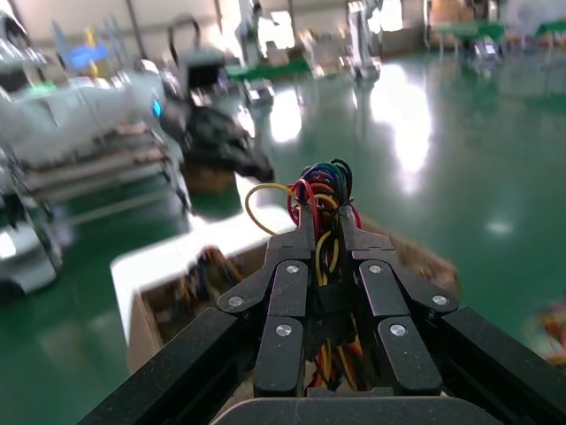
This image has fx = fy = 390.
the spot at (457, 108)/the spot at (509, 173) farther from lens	spot at (457, 108)
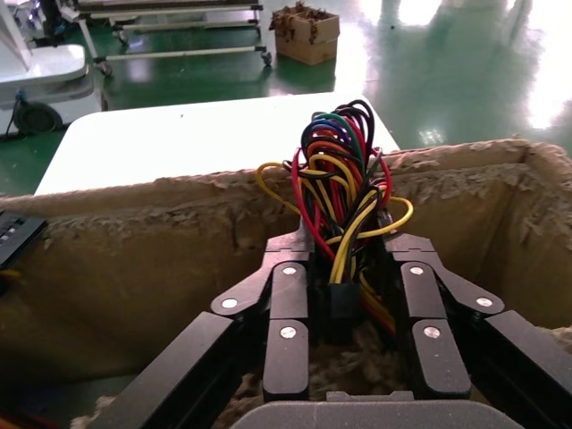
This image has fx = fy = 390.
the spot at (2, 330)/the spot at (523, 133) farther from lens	spot at (523, 133)
